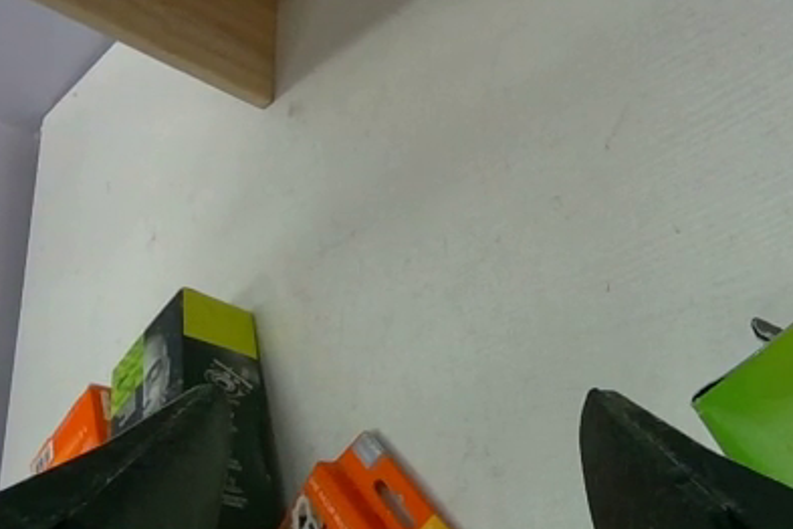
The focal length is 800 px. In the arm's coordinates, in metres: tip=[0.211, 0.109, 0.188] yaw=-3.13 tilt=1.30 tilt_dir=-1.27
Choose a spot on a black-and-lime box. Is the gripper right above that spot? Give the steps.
Black-and-lime box: pixel (200, 342)
Spot straight below the gripper: (791, 466)
Gap right in the image ≈ -0.321 m
Gap up in the image ≈ 0.093 m
Image right, in the arm's axes = (cos(yaw), sin(yaw)) = (cos(-3.13), sin(-3.13)) = (-1.000, -0.012)
Image up, in the arm's axes = (-sin(yaw), cos(yaw)) = (0.012, -1.000)
Move = gap right * image right + gap up * image up = -0.321 * (-1.000, -0.012) + 0.093 * (0.012, -1.000) = (0.322, -0.089) m
Target = tip + move = (0.211, 0.109) + (0.322, -0.089) = (0.533, 0.020) m
Distance to move = sqrt(0.322^2 + (-0.089)^2) = 0.334 m
Lined up (within 0.02 m)? 0.334 >= 0.02, so no
